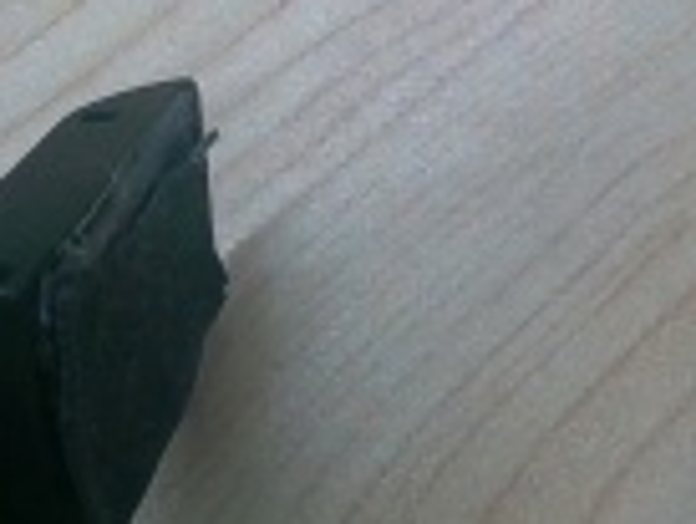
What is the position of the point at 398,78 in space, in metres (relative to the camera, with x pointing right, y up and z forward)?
(0.006, 0.020, 0.118)

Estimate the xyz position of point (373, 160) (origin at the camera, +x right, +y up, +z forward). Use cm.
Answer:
(0.3, 1.1, 11.4)

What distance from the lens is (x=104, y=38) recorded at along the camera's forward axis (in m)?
0.12

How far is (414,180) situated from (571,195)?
0.02 m

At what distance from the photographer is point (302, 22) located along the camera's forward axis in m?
0.12

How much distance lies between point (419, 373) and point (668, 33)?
47 mm

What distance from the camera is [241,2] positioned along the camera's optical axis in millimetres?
123

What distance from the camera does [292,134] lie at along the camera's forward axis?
116 millimetres

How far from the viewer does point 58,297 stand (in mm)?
68

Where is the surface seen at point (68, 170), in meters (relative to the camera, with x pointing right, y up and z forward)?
(-0.020, 0.007, 0.082)

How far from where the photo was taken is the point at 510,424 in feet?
0.34

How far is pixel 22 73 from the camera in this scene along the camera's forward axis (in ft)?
0.40

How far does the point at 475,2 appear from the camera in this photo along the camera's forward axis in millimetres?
121

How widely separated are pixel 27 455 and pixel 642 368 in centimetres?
5.7

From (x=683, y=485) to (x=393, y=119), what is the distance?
47 mm

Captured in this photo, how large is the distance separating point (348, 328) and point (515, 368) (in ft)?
0.05

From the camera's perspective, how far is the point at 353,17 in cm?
12.1
